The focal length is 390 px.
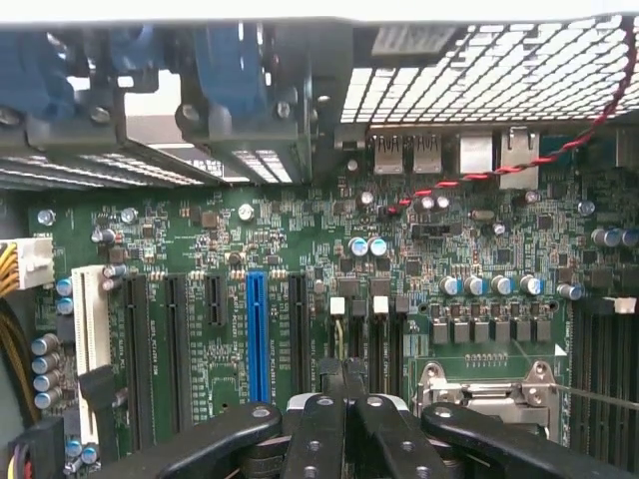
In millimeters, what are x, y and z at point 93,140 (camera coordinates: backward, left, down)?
(-89, 51, -24)

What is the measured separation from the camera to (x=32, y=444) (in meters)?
0.183

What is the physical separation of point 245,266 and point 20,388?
128 mm

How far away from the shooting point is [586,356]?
0.658ft

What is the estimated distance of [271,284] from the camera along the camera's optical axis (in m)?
0.199

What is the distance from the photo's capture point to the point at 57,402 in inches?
7.95

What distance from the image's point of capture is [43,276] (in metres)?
0.190

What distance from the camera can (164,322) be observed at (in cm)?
20.0

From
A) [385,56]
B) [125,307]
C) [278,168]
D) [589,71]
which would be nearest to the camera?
[385,56]

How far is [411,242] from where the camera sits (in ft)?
0.650

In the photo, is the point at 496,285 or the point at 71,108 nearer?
the point at 71,108

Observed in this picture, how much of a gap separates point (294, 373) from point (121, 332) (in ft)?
0.299

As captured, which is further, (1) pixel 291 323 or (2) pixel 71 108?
(1) pixel 291 323

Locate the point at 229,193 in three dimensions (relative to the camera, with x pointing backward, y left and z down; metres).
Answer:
(-0.197, 0.045, -0.026)

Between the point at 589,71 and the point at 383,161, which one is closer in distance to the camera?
the point at 589,71

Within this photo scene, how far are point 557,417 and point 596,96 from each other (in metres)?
0.160

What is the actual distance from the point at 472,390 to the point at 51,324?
21.7 centimetres

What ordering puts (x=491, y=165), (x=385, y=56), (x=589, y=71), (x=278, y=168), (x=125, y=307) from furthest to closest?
1. (x=125, y=307)
2. (x=491, y=165)
3. (x=278, y=168)
4. (x=589, y=71)
5. (x=385, y=56)

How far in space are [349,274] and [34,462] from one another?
0.568ft

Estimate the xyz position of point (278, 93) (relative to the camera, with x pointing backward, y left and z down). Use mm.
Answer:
(-86, 9, -33)

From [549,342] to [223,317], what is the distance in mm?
167

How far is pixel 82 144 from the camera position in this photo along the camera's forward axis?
0.293 feet

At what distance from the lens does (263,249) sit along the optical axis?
198 millimetres
